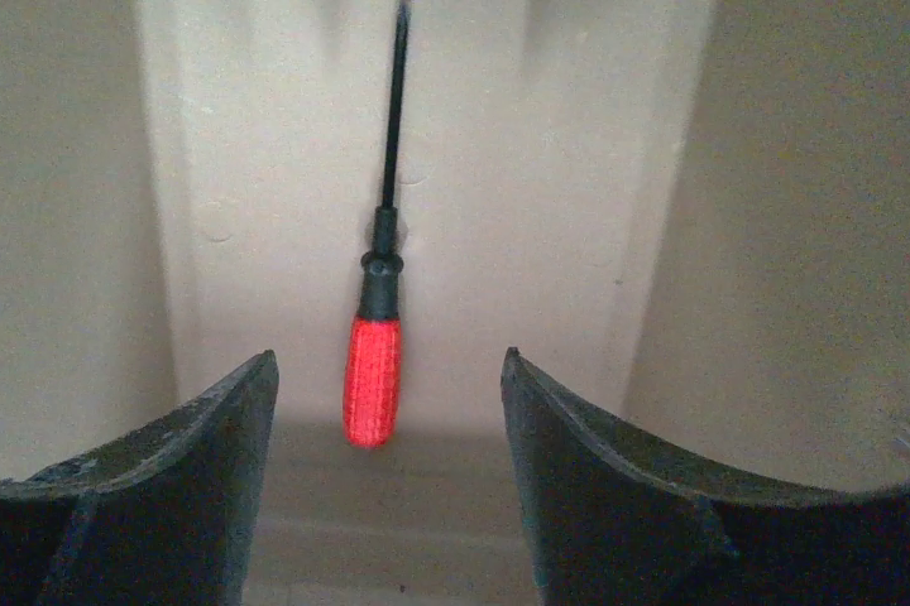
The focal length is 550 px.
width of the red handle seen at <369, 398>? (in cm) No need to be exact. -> 2 centimetres
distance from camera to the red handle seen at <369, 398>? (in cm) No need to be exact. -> 23 centimetres
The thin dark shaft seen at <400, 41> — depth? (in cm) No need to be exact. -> 19 centimetres
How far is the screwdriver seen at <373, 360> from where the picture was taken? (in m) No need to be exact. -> 0.22 metres
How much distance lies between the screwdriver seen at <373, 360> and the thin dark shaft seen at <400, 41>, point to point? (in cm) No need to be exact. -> 12 centimetres
